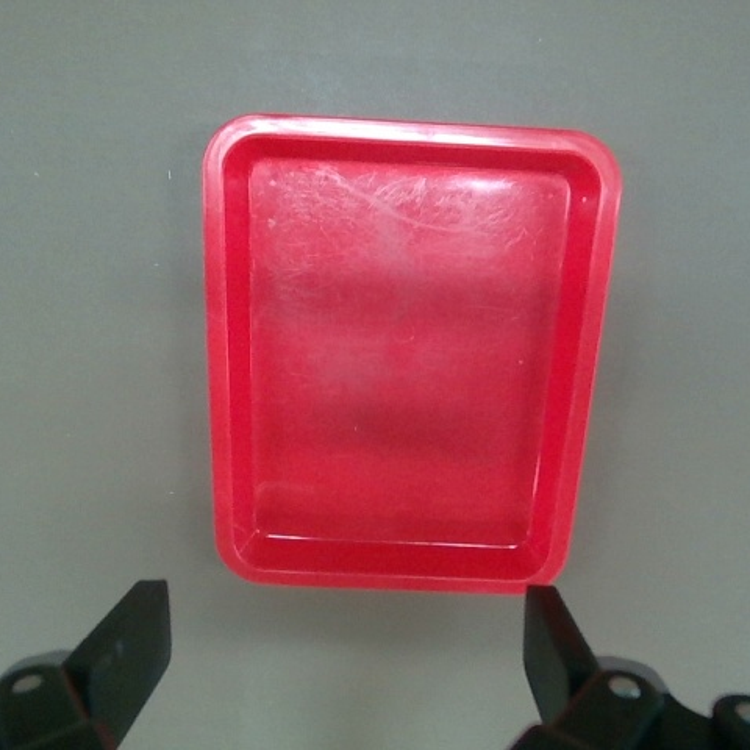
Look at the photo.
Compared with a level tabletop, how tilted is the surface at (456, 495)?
0°
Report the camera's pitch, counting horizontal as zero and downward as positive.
74°
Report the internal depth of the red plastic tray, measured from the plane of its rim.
1.1 inches
